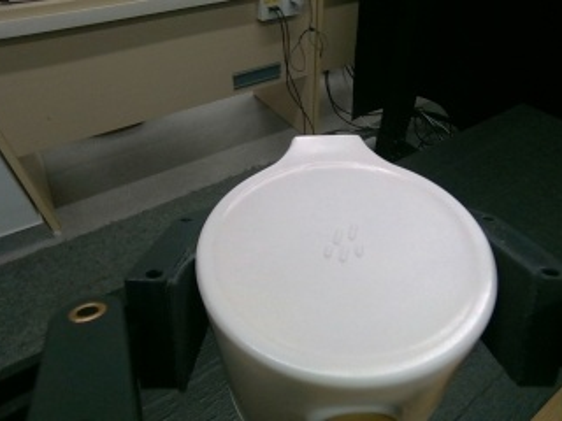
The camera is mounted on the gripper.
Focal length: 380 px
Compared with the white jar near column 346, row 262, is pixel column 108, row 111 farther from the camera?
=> Yes
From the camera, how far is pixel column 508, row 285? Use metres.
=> The camera is 0.077 m from pixel column 508, row 285.
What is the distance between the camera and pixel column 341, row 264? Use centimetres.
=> 7.6 cm.
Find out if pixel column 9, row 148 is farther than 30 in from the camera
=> Yes
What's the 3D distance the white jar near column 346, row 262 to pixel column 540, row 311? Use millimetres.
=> It comes to 37 mm.
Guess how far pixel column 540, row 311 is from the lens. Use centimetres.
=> Around 7.0 cm.
